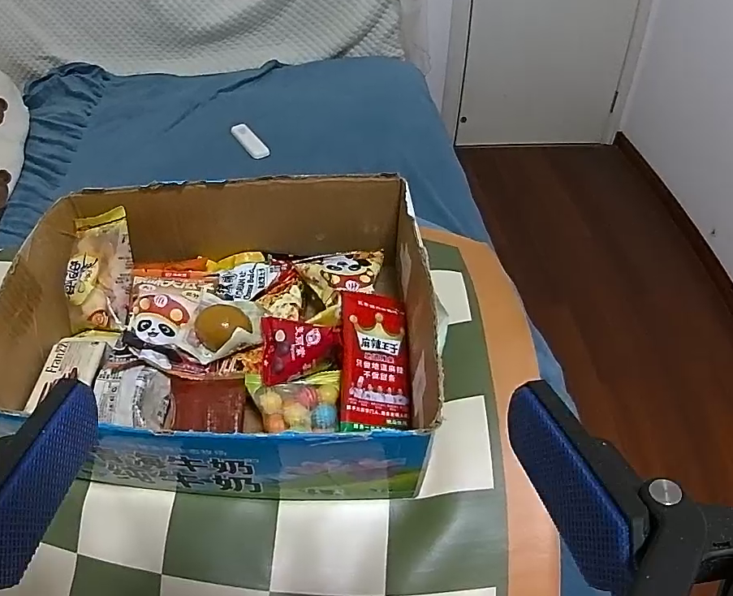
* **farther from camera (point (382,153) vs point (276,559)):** point (382,153)
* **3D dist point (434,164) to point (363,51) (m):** 0.62
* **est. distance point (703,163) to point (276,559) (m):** 1.97
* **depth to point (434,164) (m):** 1.18
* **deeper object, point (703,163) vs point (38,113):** point (703,163)
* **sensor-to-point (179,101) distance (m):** 1.33
